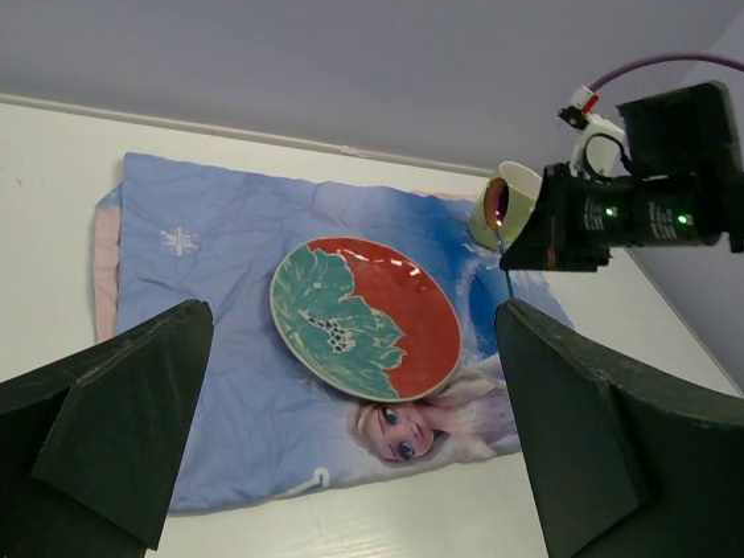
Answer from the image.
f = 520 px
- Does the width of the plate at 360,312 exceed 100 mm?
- Yes.
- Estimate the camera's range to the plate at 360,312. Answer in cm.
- Approximately 56.2 cm.
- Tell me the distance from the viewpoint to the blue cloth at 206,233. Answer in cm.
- Approximately 56.1 cm.
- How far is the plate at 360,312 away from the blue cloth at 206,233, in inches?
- Approximately 7.4 in.
